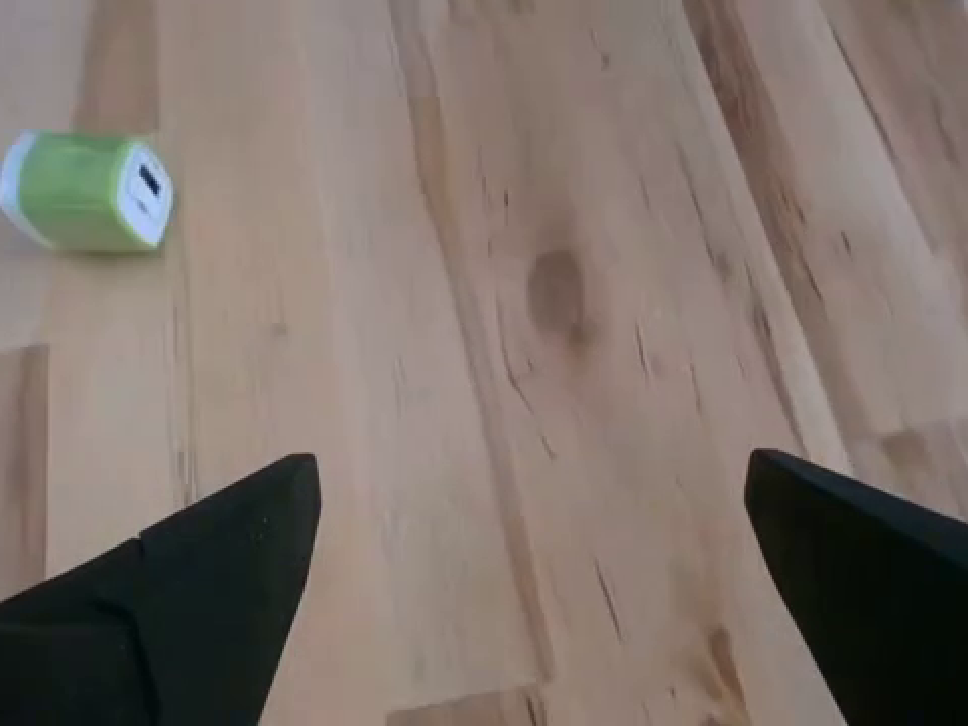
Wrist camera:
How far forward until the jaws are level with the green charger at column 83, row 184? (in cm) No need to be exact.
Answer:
The green charger at column 83, row 184: 9 cm.
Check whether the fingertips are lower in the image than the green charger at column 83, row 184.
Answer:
Yes.
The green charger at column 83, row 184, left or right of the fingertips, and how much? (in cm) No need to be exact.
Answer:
From here, 12 cm left.
